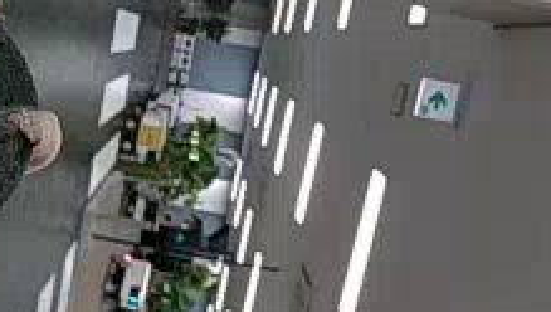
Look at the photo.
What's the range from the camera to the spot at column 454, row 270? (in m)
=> 3.084 m.
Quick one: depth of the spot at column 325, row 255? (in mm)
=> 5639 mm.
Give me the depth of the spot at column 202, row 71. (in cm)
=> 959.5 cm.
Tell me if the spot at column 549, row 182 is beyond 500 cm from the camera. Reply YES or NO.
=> NO.
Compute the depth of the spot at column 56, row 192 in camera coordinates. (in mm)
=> 5112 mm.
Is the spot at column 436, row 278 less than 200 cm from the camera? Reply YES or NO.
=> NO.
